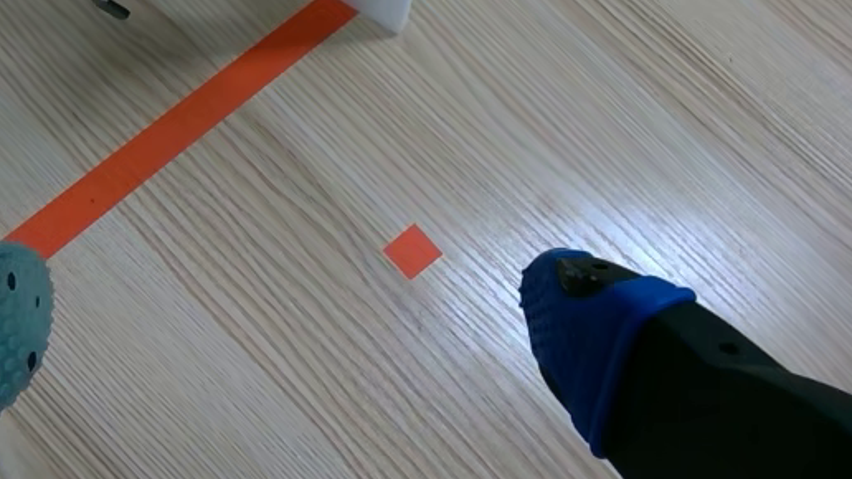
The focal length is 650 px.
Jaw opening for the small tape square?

That'd be about 20 mm.

